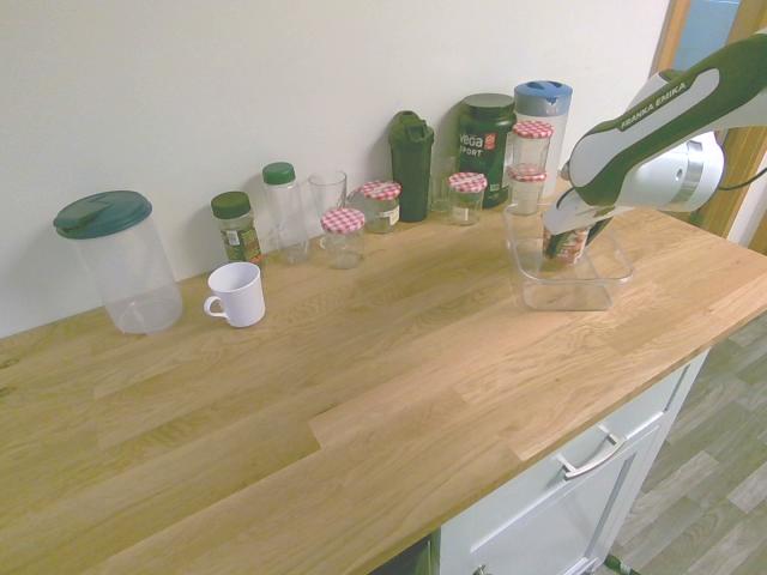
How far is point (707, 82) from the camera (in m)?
0.42
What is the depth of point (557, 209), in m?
0.71
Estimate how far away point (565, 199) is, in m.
0.70
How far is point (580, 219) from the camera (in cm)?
74.2
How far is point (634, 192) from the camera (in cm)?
55.7
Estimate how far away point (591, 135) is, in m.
0.57
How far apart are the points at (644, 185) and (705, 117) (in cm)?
12.8
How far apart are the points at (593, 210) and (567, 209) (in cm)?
6.5
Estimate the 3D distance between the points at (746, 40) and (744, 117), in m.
0.06
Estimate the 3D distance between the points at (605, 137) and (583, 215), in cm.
20.7
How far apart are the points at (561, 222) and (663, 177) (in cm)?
18.3
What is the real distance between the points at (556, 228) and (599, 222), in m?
0.13
